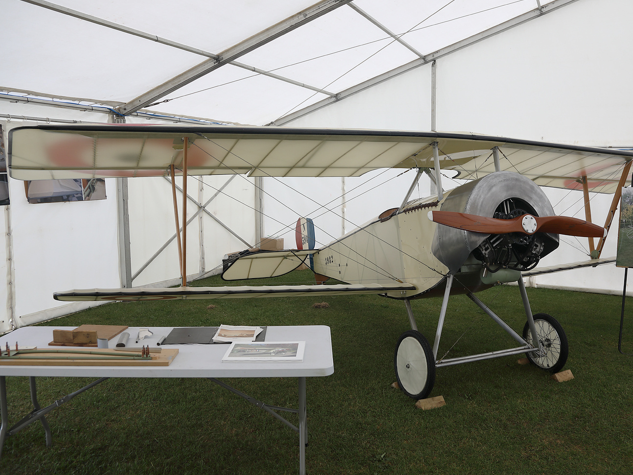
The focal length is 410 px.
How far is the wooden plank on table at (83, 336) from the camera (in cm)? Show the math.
Edges: (72, 337), (97, 337)
Physical span ≈ 13.9 cm
Apparent span = 97 - 72 = 25 px
Depth = focal length · physical span / apparent span = 410 · 13.9 / 25 = 228.0 cm
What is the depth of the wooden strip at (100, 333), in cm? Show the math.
Edges: (73, 329), (122, 331)
Physical span ≈ 29.8 cm
Apparent span = √((122 - 73)² + (331 - 329)²) = 49 px
Depth = focal length · physical span / apparent span = 410 · 29.8 / 49 = 249.3 cm
